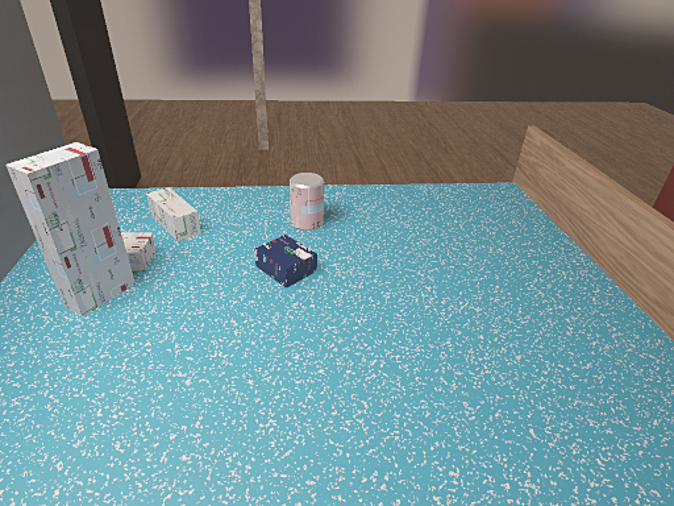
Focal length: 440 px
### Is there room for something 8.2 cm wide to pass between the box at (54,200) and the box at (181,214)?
Yep

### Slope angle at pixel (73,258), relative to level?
Roughly 90°

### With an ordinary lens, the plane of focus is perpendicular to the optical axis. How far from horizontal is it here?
Roughly 56°

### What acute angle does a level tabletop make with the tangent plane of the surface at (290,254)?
Roughly 0°

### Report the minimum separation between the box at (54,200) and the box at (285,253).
Roughly 21.9 cm

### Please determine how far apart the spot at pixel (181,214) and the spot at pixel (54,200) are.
Roughly 29.1 cm

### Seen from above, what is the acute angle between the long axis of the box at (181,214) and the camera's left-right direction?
Roughly 49°

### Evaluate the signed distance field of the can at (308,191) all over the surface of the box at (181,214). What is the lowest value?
Roughly 19.6 cm

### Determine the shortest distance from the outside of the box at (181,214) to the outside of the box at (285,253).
Roughly 17.6 cm

